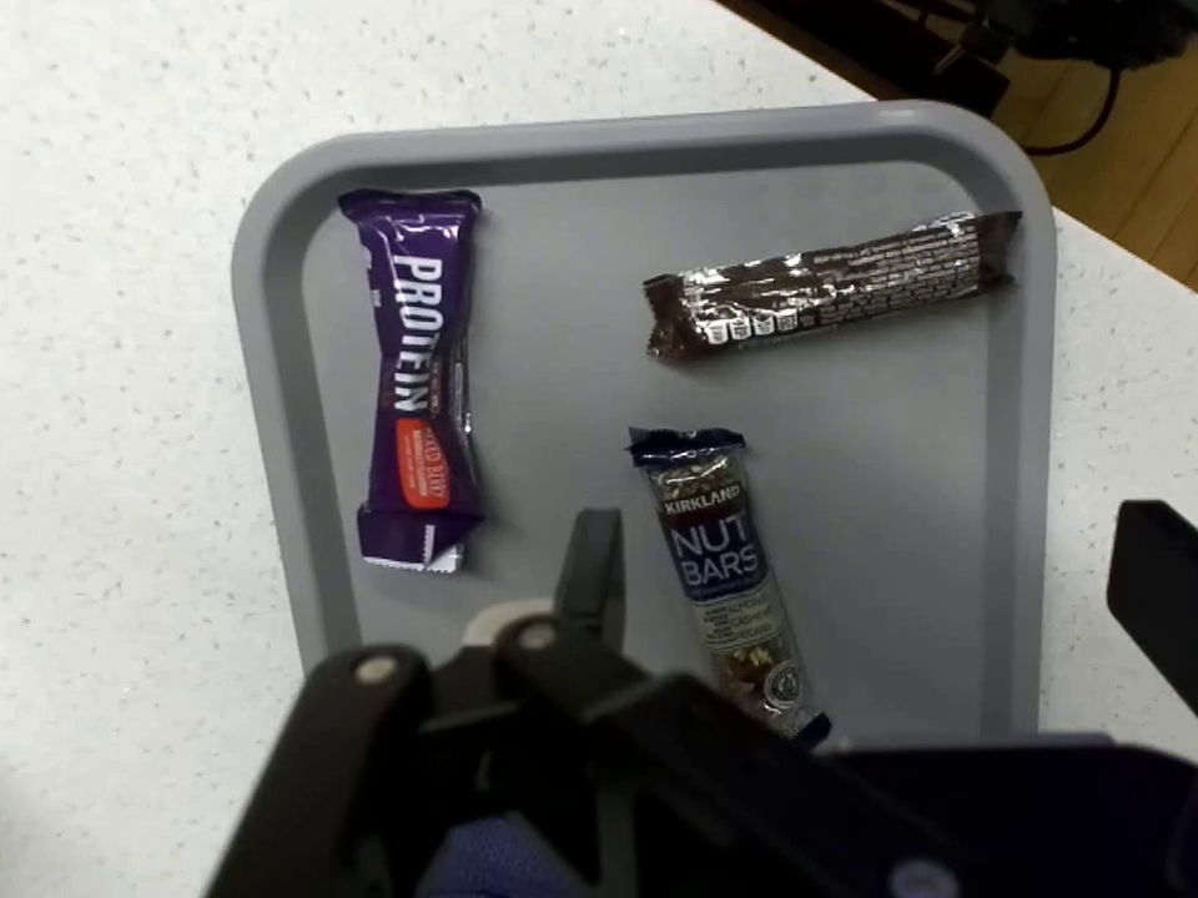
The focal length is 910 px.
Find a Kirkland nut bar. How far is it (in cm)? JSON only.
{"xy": [715, 550], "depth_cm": 36.1}
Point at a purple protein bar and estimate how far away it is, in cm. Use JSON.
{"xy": [416, 376], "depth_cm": 33.0}
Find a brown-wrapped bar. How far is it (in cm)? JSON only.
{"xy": [831, 283], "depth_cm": 32.6}
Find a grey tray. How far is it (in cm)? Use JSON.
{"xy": [552, 326], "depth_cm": 35.6}
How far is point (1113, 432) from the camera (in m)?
0.38
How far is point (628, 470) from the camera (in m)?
0.37
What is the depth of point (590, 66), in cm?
33.5
